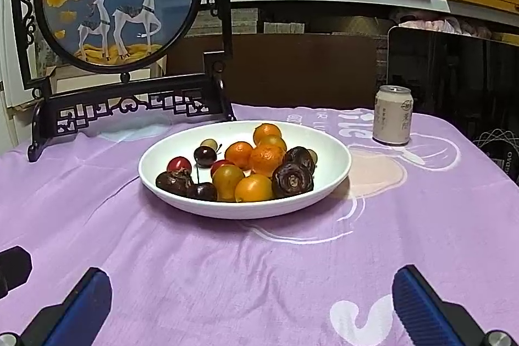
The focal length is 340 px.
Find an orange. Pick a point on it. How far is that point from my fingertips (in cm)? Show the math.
Where the fingertips would meet: at (256, 266), depth: about 12.9 cm
Orange: at (253, 187), depth: about 32.7 cm
Forward = object depth - fingertip depth = 32.7 - 12.9 = 19.8 cm
Right of the fingertips: about -0.1 cm
Down from the fingertips: about -2.3 cm
Distance = sqrt(forward^2 + right^2 + down^2) = sqrt(19.8^2 + (-0.1)^2 + (-2.3)^2) = 19.9 cm
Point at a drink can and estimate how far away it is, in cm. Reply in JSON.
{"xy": [394, 103], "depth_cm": 49.4}
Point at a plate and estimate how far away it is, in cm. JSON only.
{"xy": [241, 130], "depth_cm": 51.7}
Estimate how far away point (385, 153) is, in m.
0.493
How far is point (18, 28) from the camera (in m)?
0.467
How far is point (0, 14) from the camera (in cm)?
104.2
